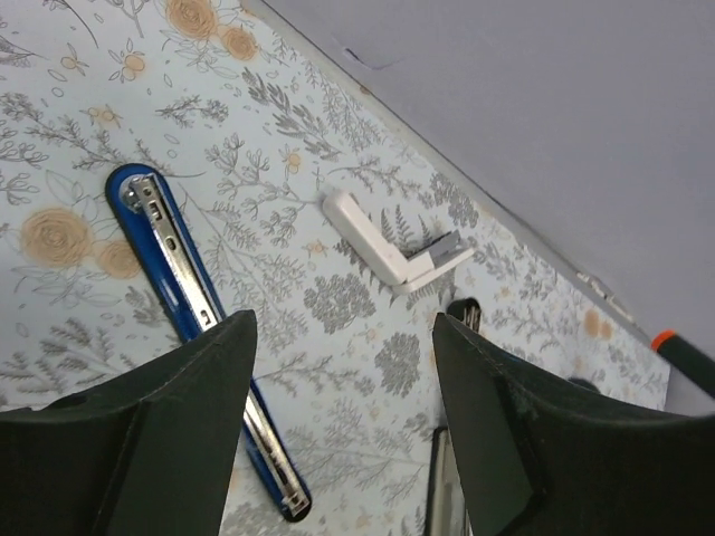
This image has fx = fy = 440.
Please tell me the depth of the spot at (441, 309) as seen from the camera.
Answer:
I'd estimate 46.5cm.
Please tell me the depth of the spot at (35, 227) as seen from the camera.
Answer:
I'd estimate 27.9cm.
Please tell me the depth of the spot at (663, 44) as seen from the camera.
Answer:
I'd estimate 30.9cm.
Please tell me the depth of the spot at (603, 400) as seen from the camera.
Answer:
I'd estimate 7.9cm.
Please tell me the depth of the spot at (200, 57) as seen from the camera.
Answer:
I'd estimate 34.5cm.
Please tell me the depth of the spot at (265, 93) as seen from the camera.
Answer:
I'd estimate 37.3cm.
